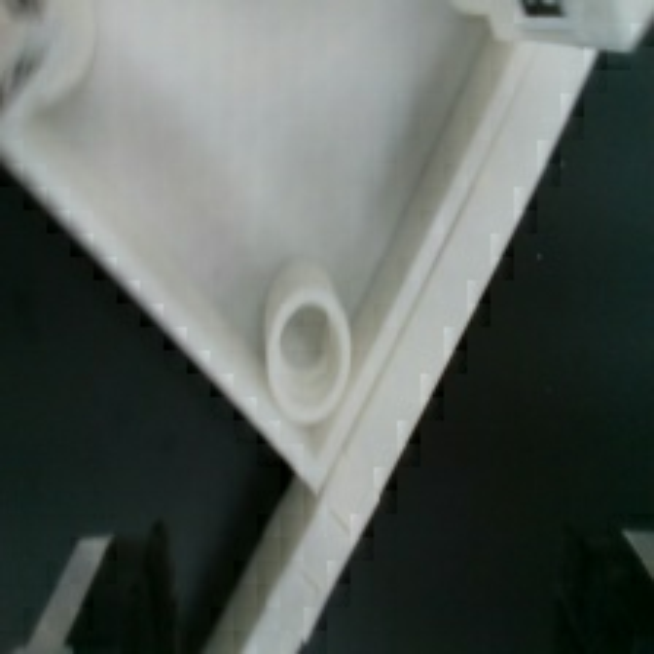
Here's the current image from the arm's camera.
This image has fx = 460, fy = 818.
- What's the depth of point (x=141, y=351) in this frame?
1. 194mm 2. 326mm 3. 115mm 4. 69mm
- 1.
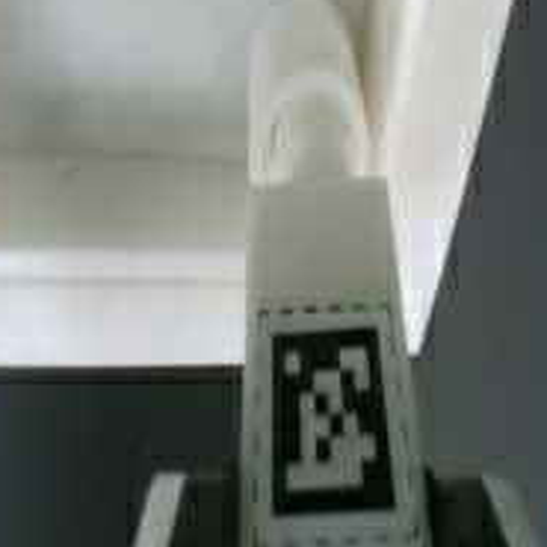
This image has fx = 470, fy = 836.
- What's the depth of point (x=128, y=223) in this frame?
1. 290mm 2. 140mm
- 2.
